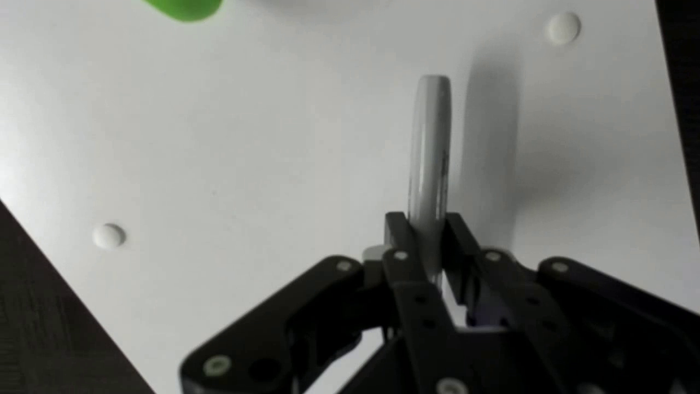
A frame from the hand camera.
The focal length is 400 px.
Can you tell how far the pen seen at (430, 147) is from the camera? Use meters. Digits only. 0.150
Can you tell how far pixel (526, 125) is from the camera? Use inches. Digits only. 7.1
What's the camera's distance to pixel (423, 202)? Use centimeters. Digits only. 15.3
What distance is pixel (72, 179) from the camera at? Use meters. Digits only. 0.183
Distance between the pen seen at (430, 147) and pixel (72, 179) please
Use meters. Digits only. 0.161
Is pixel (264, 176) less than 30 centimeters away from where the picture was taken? Yes.
